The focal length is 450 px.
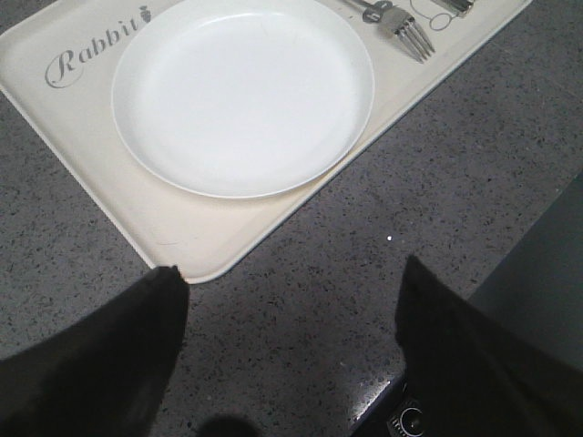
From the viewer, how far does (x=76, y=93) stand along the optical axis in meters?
0.34

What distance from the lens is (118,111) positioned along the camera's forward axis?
1.026 feet

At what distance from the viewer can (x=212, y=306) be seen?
0.890 ft

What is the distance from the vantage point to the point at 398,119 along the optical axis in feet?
1.07

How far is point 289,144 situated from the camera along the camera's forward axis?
31.6 centimetres

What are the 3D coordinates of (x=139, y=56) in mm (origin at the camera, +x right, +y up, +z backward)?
(-114, 106, -338)

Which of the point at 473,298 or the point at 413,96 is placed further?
the point at 413,96

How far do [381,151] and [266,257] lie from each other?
111 millimetres

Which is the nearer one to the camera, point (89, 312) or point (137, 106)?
point (89, 312)

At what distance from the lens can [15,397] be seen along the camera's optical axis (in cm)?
6.2

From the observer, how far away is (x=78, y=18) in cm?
37.4

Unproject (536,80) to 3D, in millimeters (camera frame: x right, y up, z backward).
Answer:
(184, 89, -339)

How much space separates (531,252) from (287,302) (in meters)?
0.16

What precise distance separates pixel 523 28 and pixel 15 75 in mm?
401

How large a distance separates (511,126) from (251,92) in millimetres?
190

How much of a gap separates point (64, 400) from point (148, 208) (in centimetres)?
24.0

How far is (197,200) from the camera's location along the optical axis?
11.80 inches

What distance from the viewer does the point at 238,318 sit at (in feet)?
0.88

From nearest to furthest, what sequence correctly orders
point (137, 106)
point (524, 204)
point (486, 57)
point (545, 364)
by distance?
point (545, 364), point (524, 204), point (137, 106), point (486, 57)

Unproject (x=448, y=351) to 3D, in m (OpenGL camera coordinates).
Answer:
(0.031, -0.030, -0.088)

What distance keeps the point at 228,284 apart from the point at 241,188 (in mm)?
64

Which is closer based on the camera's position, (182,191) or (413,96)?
(182,191)

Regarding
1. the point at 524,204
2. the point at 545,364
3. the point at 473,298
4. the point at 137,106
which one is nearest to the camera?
the point at 545,364
